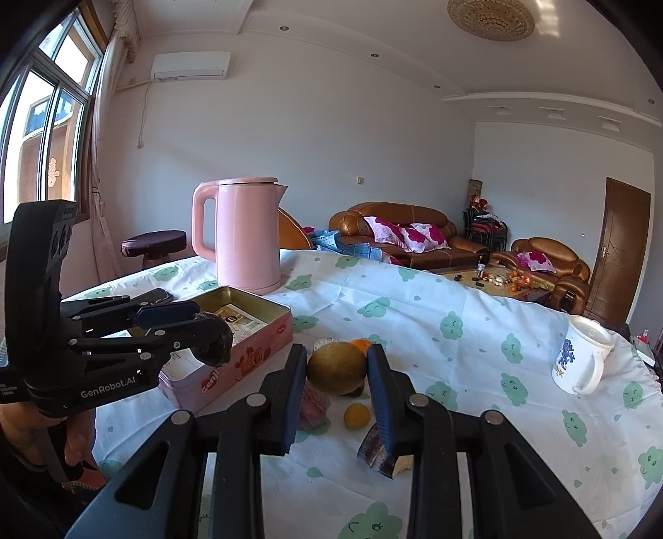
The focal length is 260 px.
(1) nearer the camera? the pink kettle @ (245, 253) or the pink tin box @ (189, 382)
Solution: pink tin box
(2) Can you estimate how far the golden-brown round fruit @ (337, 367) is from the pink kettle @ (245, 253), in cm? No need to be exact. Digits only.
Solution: 40
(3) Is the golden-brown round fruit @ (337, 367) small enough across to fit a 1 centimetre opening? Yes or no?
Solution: No
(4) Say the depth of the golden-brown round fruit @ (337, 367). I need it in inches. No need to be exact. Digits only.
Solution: 4
